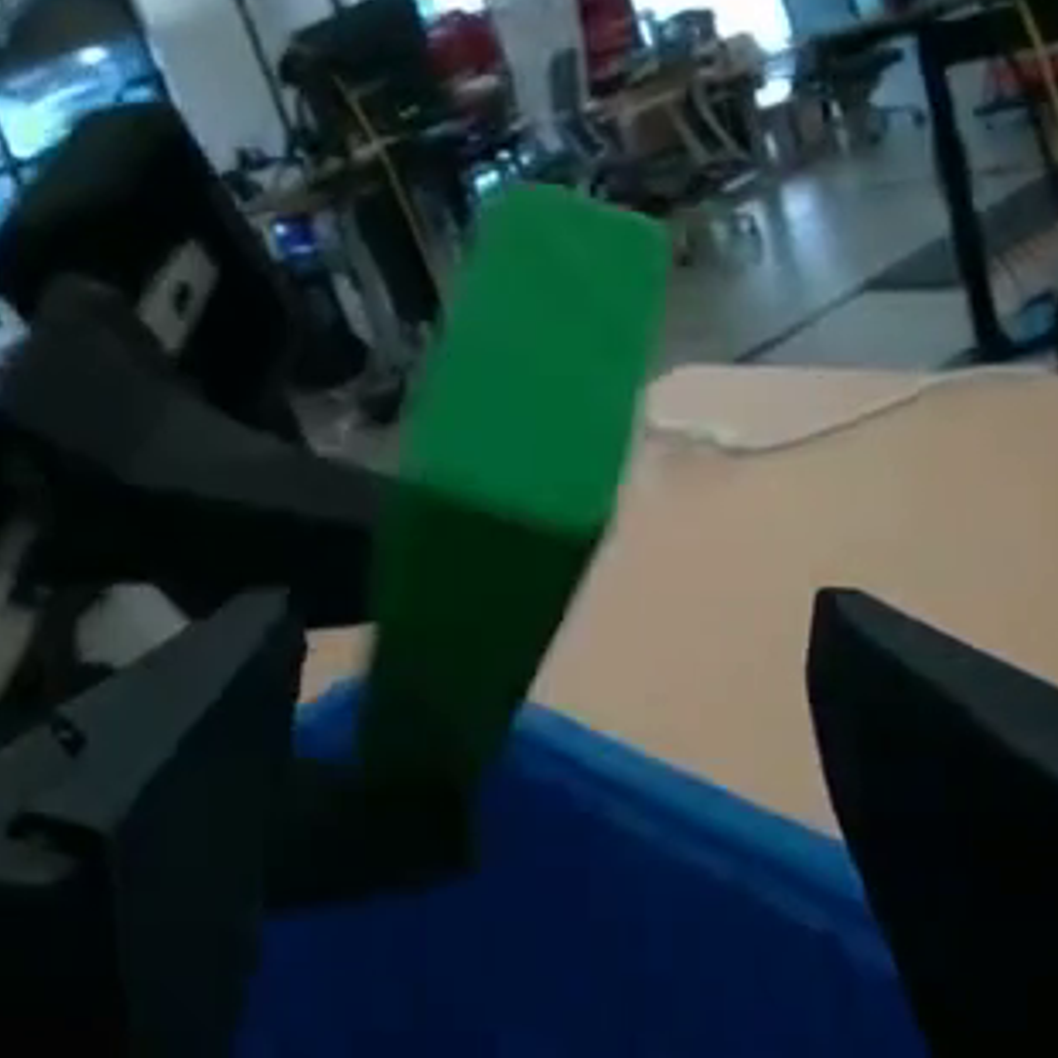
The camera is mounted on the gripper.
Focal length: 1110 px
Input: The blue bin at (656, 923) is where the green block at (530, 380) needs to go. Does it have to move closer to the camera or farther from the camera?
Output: Farther.
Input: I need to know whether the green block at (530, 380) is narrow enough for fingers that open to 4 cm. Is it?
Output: Yes.
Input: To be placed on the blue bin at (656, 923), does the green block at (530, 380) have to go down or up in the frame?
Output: Down.
